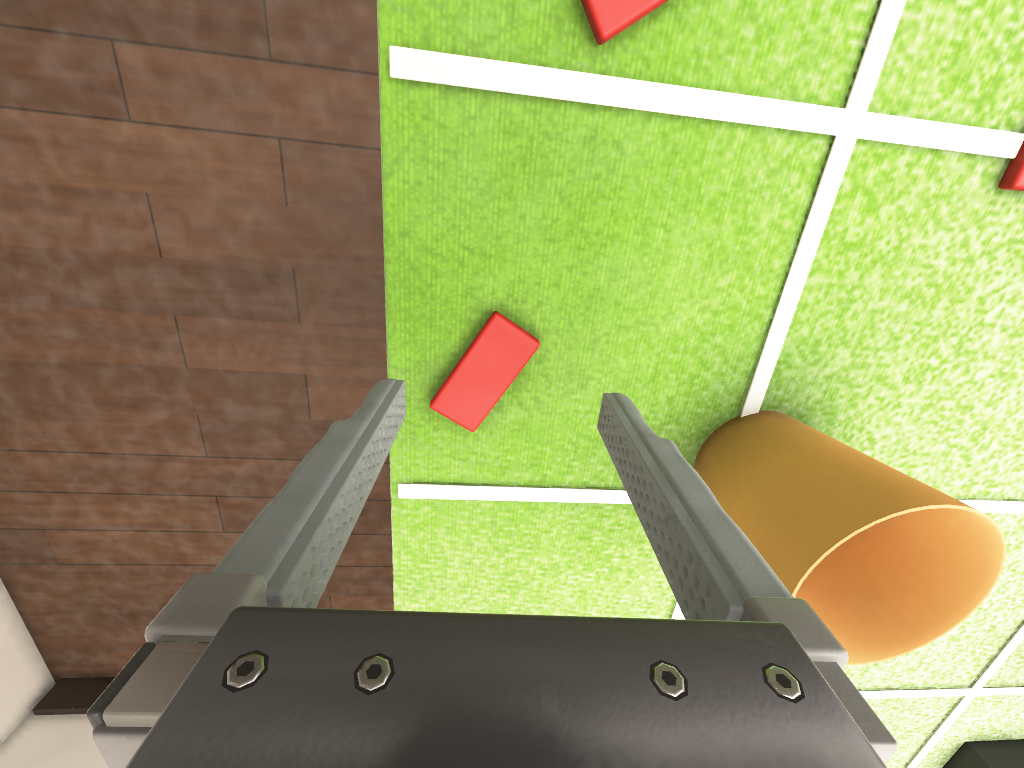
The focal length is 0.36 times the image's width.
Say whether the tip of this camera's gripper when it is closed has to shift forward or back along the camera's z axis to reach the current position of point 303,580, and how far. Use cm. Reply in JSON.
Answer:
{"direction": "back", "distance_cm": 9.0}

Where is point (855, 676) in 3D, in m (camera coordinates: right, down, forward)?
(0.288, 0.245, 0.338)

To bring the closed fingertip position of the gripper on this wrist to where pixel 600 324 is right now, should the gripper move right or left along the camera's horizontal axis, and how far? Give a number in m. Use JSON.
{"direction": "right", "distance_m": 0.048}

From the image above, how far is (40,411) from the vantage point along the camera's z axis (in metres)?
0.932

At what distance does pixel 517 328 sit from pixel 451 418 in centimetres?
5.8

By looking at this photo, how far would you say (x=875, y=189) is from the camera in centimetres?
18.8

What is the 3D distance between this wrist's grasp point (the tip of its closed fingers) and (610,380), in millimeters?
74

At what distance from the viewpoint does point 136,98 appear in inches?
28.54

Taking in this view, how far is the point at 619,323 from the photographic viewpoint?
20.3cm

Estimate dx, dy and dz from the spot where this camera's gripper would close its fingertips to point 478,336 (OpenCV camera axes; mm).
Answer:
(-13, -31, 25)

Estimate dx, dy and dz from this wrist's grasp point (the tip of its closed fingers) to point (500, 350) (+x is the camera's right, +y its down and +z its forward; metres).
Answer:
(-0.002, -0.025, 0.028)

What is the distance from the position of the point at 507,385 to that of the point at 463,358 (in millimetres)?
26

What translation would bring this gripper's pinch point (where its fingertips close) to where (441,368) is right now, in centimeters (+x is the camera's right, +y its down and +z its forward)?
(-3.3, -1.6, 3.8)

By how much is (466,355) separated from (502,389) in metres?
0.025

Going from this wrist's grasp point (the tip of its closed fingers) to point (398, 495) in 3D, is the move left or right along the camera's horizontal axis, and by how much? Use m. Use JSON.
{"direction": "left", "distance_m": 0.062}

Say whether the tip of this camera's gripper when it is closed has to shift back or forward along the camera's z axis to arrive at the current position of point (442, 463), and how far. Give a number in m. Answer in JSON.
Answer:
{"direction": "forward", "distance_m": 0.059}

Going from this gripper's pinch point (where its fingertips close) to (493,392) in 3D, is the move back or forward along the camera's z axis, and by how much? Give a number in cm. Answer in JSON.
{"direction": "forward", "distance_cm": 3.6}

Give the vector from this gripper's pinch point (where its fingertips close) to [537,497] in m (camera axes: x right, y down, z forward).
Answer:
(0.018, 0.059, 0.070)

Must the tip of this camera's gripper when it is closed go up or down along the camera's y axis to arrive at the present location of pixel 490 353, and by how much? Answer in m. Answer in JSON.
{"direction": "up", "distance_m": 0.023}

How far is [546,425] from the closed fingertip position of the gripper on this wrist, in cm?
6.1
